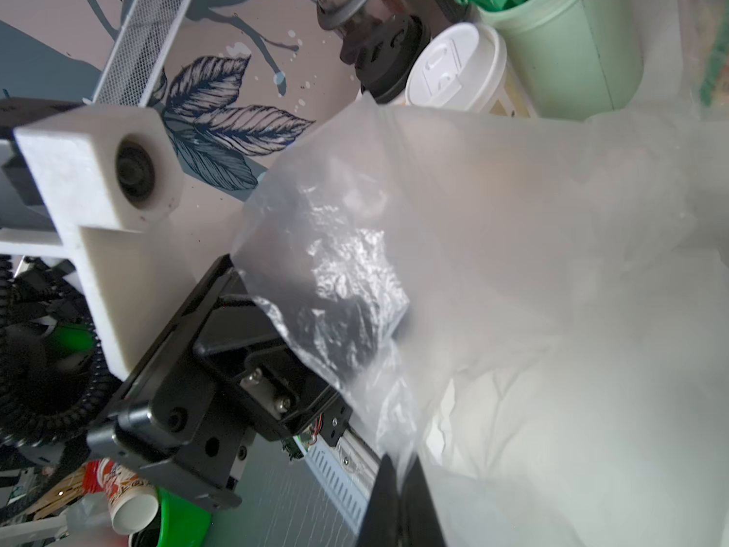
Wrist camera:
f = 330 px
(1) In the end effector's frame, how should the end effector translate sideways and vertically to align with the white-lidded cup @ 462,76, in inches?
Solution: right: 1.7 inches, up: 4.2 inches
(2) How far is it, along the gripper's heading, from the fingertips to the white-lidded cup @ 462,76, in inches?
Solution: 8.2 inches
